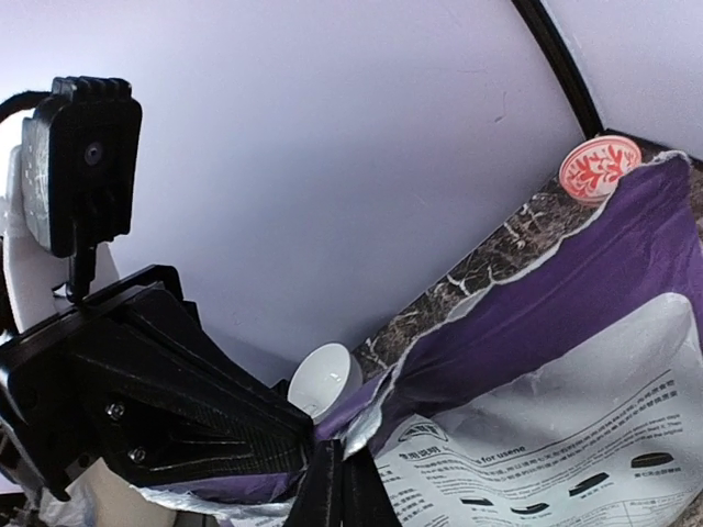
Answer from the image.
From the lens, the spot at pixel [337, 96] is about 46.0 centimetres away.
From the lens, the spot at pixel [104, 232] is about 10.6 centimetres away.
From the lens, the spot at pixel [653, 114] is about 37.0 centimetres away.
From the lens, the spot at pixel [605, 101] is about 45.6 centimetres away.
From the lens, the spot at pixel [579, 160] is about 42.5 centimetres away.
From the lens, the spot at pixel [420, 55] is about 45.1 centimetres away.
